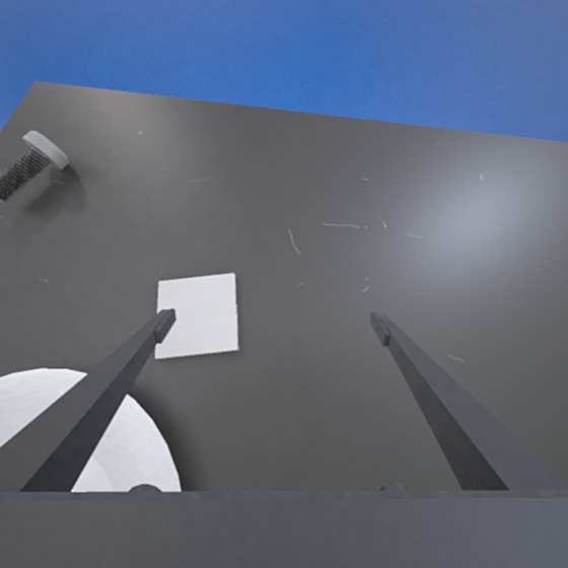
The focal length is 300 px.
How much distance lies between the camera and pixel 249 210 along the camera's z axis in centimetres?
28.9

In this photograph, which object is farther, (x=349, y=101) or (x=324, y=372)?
(x=349, y=101)

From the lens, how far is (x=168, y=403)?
0.754ft

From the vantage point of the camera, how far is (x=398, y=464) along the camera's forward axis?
21.0 centimetres

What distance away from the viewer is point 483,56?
1442 mm

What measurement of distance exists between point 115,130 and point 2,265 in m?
0.181

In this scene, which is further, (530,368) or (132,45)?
(132,45)

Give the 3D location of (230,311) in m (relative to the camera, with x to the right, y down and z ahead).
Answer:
(-0.045, 0.023, 0.248)

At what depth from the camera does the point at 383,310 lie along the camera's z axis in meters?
0.249

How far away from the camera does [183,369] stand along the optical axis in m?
0.238

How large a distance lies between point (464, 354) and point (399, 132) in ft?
0.768

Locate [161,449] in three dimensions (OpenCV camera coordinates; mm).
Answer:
(-84, 114, 203)

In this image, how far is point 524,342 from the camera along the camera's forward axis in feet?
0.775

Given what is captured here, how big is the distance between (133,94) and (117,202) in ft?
0.500

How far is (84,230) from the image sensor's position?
0.943 ft

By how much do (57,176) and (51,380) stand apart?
21.6 cm

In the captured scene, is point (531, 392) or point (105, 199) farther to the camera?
point (105, 199)
